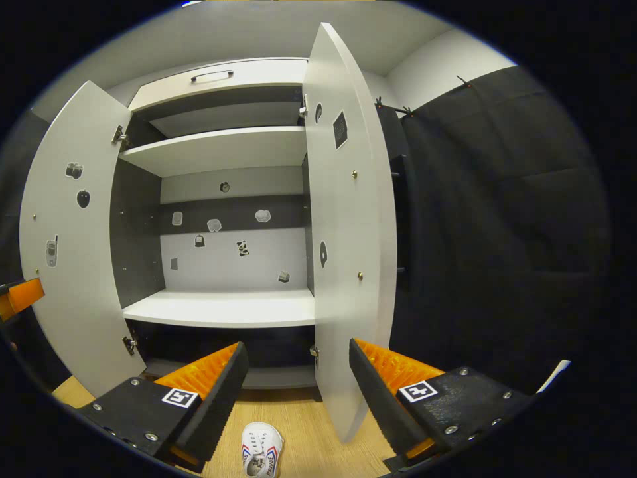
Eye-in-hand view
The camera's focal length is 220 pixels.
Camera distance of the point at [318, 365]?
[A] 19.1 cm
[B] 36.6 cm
B
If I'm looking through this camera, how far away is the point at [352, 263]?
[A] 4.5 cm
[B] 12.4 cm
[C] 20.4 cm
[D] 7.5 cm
C
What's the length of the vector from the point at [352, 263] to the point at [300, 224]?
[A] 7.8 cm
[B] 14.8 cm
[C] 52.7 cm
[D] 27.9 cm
C
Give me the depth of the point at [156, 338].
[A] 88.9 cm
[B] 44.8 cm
B
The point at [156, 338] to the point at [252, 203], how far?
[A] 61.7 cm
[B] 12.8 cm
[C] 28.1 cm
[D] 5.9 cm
A
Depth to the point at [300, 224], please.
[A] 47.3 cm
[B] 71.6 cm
B
